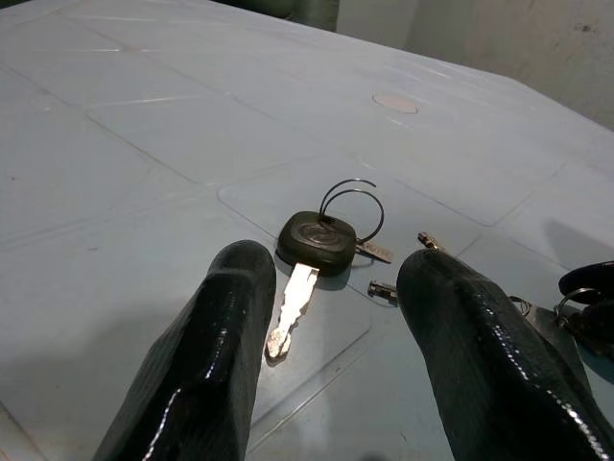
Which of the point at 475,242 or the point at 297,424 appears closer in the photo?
the point at 297,424

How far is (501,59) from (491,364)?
118.7 cm

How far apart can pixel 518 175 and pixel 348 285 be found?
0.24 m

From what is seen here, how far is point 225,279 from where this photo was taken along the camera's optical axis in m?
0.08

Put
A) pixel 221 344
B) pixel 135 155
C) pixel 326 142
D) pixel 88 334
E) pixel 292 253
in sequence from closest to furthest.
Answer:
1. pixel 221 344
2. pixel 88 334
3. pixel 292 253
4. pixel 135 155
5. pixel 326 142

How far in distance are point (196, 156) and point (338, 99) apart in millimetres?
200

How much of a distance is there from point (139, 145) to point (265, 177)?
0.07m

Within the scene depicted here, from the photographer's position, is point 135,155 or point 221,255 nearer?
point 221,255

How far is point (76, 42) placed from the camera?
1.083ft

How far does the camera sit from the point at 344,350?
0.14m

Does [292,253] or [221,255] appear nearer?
[221,255]

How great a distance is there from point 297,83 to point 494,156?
201 mm

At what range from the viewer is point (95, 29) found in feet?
1.23

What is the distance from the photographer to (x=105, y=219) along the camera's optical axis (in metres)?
0.16

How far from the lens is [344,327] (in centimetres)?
14.7

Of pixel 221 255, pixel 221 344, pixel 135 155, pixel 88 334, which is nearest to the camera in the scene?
pixel 221 344

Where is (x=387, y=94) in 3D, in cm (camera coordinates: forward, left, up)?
(44.0, -8.2, 15.1)

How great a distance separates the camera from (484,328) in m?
0.07

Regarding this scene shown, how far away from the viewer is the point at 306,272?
16.3 cm

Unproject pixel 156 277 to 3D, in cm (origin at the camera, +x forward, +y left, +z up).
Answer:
(14.3, 5.8, -1.8)

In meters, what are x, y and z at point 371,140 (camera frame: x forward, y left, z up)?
(0.312, -0.046, 0.070)

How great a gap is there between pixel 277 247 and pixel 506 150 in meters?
0.30

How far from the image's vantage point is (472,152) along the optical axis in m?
0.35
